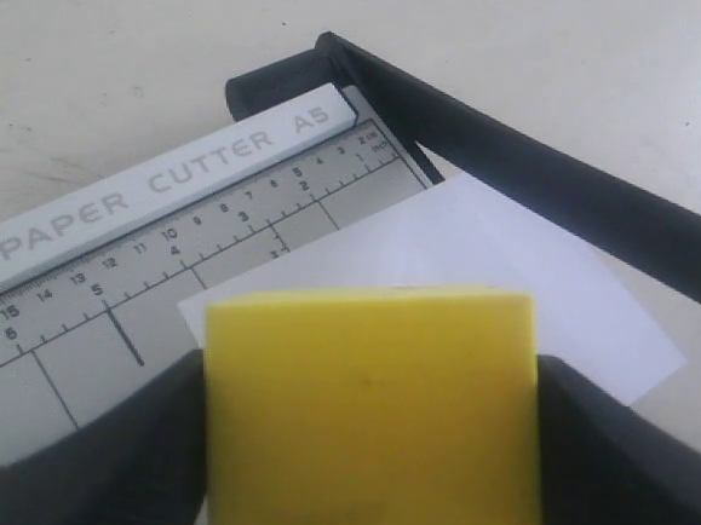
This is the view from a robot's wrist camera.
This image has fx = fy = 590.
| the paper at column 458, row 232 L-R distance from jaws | Right: 2.6 cm |
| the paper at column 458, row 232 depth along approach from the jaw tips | 11.4 cm |
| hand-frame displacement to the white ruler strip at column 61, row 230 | Left: 10.2 cm / up: 1.6 cm / forward: 7.6 cm |
